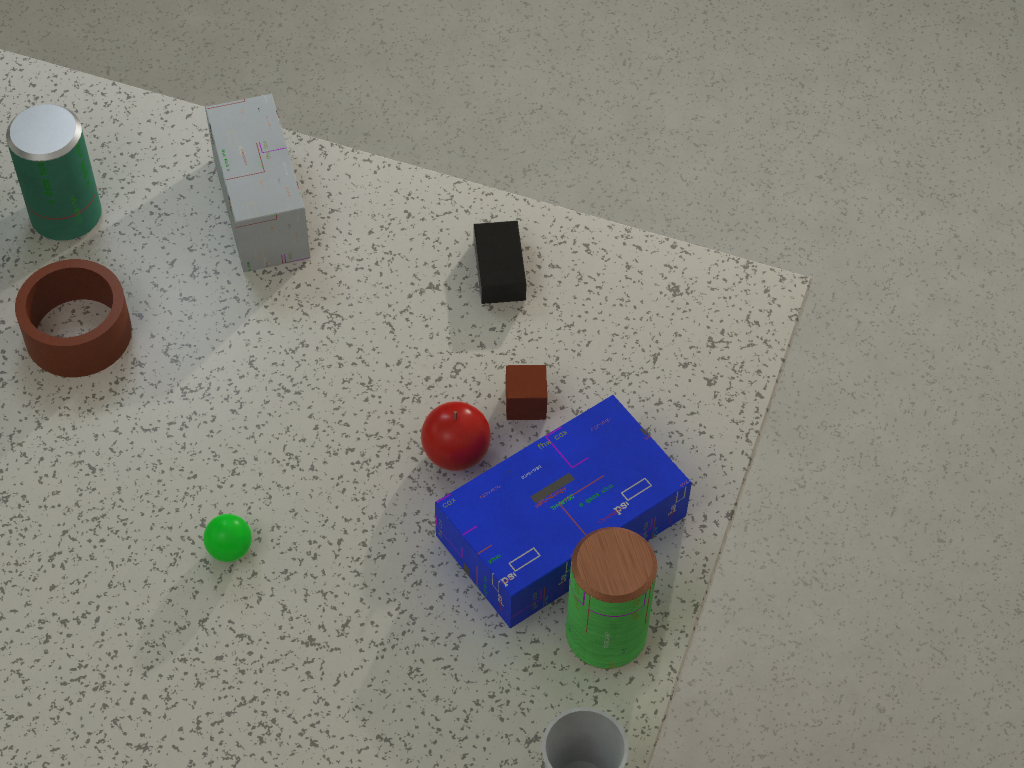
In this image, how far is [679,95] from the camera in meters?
2.957

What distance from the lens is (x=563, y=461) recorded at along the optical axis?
1650 mm

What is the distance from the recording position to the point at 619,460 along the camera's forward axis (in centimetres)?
165.2

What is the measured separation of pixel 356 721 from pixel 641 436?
1.093 ft

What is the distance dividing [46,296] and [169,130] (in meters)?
0.233

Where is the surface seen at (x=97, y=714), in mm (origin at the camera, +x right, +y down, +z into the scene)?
(-328, 262, 1579)

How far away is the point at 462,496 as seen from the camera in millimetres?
1630

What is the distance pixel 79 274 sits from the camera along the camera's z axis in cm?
177.4

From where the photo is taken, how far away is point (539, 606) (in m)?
1.630

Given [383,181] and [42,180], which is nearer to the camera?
[42,180]

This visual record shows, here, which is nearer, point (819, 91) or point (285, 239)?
point (285, 239)

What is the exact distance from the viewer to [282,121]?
2918mm

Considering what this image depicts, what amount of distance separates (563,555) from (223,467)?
0.315m

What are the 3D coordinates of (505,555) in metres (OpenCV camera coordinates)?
(-0.005, 0.138, 1.600)

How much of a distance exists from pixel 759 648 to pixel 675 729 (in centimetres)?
15.3

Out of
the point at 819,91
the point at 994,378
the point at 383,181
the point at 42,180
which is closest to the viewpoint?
the point at 42,180

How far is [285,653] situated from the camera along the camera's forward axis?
1.611m

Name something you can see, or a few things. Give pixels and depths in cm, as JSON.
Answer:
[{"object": "box", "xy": [258, 183], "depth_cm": 178.8}]
